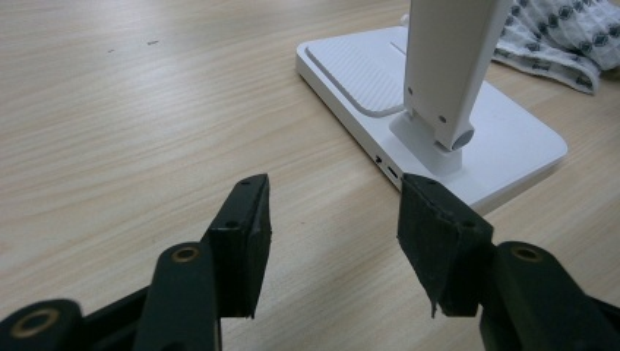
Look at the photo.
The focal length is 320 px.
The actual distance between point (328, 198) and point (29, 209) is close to 16 centimeters.
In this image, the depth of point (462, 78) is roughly 13 centimeters.
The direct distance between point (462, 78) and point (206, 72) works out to 19 centimeters.
